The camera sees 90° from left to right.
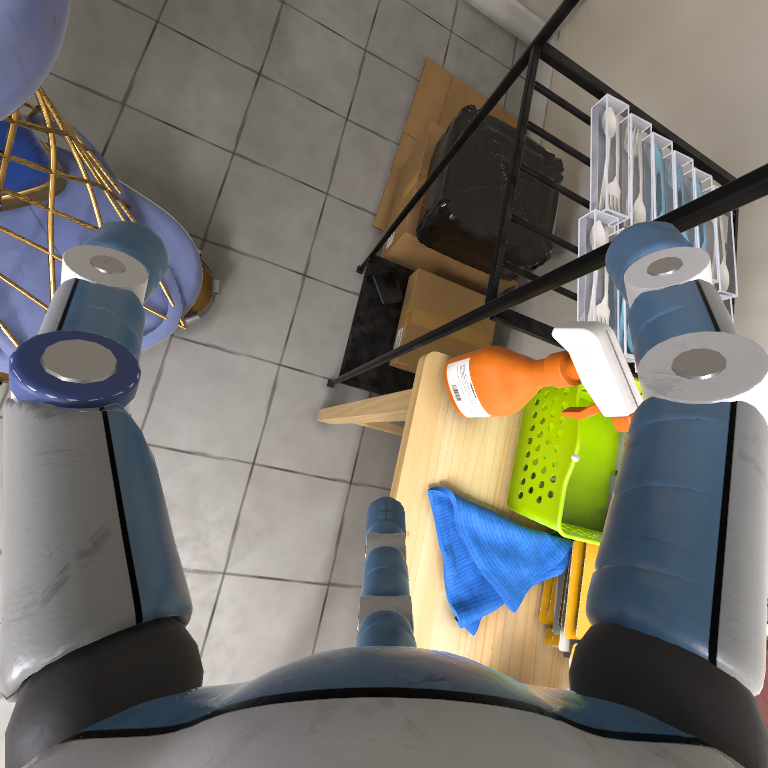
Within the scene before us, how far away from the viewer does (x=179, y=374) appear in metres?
1.062

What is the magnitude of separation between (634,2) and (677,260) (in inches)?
71.63

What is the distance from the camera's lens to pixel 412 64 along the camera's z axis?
4.784 feet

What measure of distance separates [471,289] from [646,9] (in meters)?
0.970

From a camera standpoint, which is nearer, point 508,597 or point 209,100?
point 508,597

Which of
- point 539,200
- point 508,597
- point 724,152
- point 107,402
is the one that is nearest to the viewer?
point 107,402

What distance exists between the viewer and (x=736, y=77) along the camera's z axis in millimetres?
847

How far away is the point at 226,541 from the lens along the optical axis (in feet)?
3.476

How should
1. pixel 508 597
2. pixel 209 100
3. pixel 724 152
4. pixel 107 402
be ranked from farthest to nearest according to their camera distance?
1. pixel 209 100
2. pixel 724 152
3. pixel 508 597
4. pixel 107 402

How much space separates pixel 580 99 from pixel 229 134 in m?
1.210

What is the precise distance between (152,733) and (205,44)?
1664 mm

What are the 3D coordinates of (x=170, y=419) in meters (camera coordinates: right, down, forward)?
(-0.580, 0.096, 1.042)

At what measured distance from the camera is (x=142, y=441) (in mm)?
64

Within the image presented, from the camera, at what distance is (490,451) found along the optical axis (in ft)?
1.685

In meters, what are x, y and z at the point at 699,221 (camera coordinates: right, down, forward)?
(0.202, -0.104, 0.246)

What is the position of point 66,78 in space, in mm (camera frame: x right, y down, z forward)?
(-861, -828, 1041)

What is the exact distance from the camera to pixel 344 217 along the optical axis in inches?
50.79

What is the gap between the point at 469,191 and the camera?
0.985 metres

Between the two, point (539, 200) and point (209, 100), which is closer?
point (539, 200)

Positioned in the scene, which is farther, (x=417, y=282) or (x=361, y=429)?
(x=361, y=429)

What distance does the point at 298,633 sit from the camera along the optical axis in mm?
1100

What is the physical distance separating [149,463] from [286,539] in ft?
3.828

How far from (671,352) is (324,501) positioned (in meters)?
1.178
